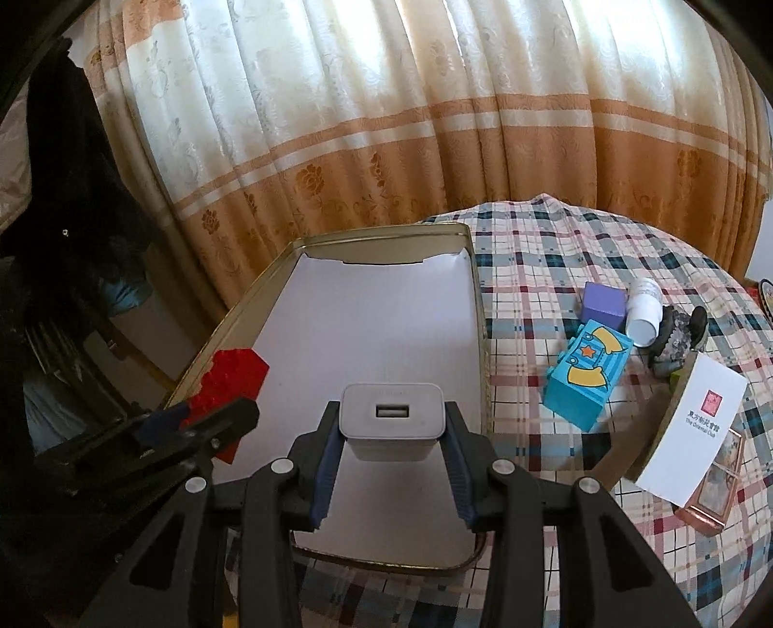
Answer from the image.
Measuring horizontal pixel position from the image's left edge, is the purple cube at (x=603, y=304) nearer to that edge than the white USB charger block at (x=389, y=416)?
no
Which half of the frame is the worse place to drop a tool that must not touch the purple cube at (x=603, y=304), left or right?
right
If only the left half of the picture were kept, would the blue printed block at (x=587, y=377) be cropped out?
yes
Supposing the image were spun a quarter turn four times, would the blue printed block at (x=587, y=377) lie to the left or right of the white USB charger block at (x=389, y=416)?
right
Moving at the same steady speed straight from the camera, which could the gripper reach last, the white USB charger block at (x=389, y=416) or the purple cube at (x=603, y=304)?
the purple cube
